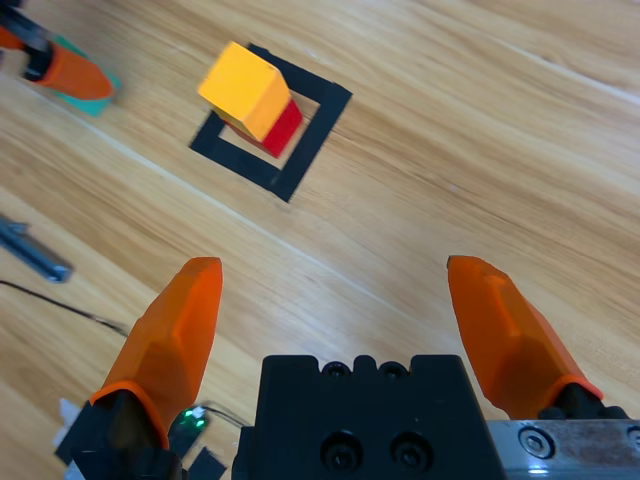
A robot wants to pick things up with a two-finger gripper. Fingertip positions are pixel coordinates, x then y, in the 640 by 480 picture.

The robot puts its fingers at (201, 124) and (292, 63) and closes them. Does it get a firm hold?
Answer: Yes

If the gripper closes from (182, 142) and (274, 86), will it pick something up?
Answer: No

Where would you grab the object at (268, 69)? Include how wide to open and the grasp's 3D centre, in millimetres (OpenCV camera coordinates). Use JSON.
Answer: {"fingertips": [[205, 108], [303, 103]], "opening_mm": 71, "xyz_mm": [-46, -99, 272]}

